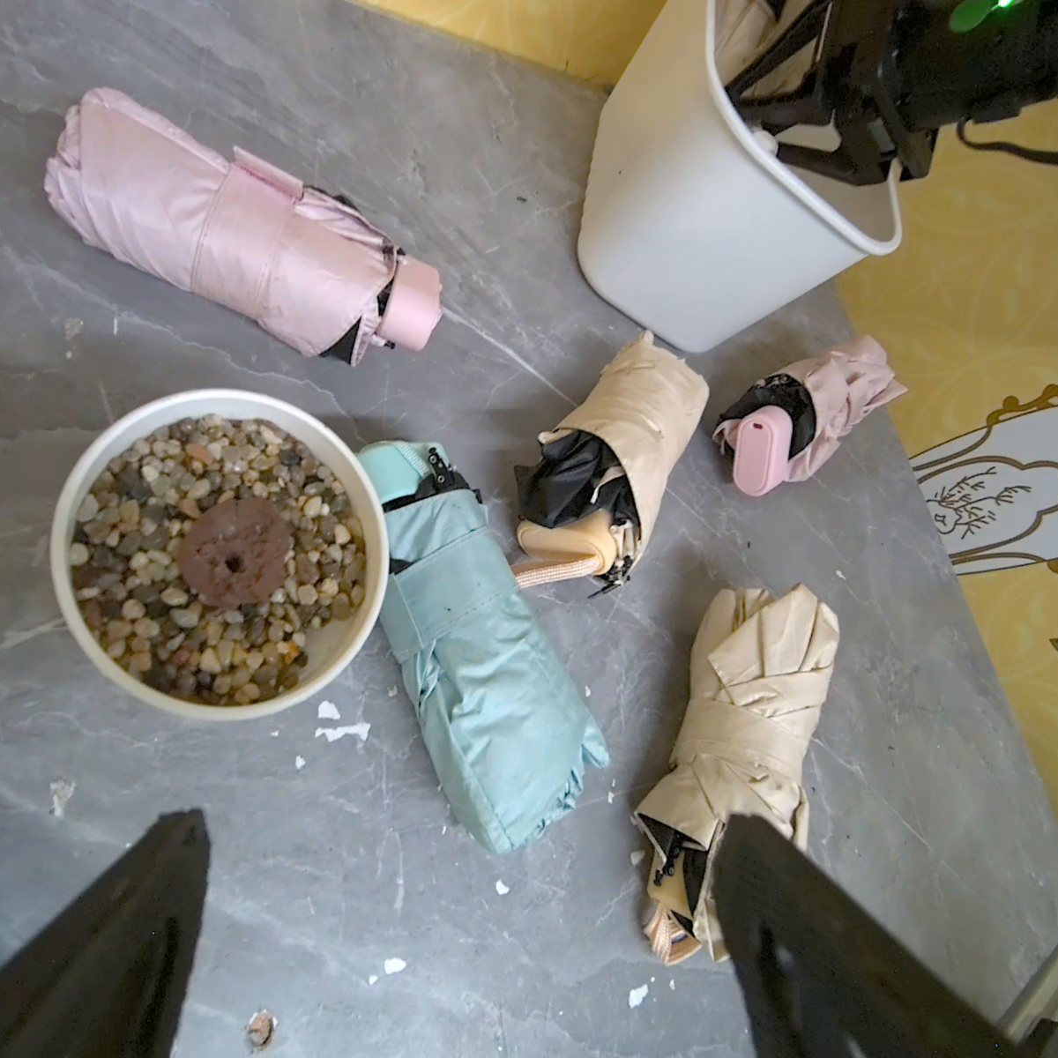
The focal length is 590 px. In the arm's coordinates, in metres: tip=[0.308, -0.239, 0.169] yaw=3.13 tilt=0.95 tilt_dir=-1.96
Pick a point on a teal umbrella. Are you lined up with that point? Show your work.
Teal umbrella: at (475, 659)
Spot straight below the gripper: (262, 803)
Gap right in the image: about 0.068 m
Gap up in the image: about 0.050 m
Image right, in the arm's axes = (cos(yaw), sin(yaw)) = (cos(3.13), sin(3.13)) = (-1.000, 0.012)
Image up, in the arm's axes = (-sin(yaw), cos(yaw)) = (-0.012, -1.000)
Move = gap right * image right + gap up * image up = 0.068 * (-1.000, 0.012) + 0.050 * (-0.012, -1.000) = (-0.069, -0.049) m
Goal = tip + move = (0.308, -0.239) + (-0.069, -0.049) = (0.239, -0.288) m
Distance to move = sqrt((-0.069)^2 + (-0.049)^2) = 0.085 m
Lined up (within 0.02 m)? 0.085 >= 0.02, so no
